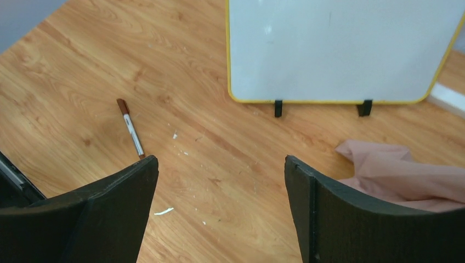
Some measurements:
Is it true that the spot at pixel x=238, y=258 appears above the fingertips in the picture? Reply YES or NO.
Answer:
NO.
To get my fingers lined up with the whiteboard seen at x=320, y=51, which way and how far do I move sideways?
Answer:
Best guess: 15.0 centimetres to the right.
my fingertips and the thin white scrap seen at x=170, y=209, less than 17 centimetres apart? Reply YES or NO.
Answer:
NO
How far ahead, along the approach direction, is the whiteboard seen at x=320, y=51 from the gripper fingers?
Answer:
25.8 centimetres ahead.
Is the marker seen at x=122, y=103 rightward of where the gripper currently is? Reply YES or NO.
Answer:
NO
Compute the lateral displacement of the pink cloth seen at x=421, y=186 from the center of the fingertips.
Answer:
Roughly 17.3 centimetres to the right for the pink cloth seen at x=421, y=186.
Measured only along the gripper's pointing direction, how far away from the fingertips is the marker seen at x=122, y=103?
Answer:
26.3 centimetres or so.
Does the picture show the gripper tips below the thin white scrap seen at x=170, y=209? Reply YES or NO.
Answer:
NO.
